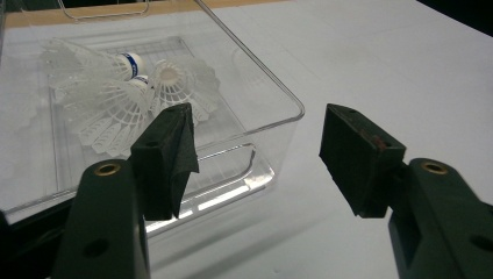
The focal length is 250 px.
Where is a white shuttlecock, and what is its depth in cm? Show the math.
Position in the image: (184, 81)
Endpoints: (150, 81), (217, 96)
Size in pixels = √((217 − 150)² + (96 − 81)²) = 69 px
True size ≈ 6.2 cm
Distance from the camera = focal length × true size / size in pixels = 250 × 6.2 / 69 = 22.5 cm
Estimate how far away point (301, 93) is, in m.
0.289
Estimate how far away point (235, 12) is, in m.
0.416
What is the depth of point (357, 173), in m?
0.086
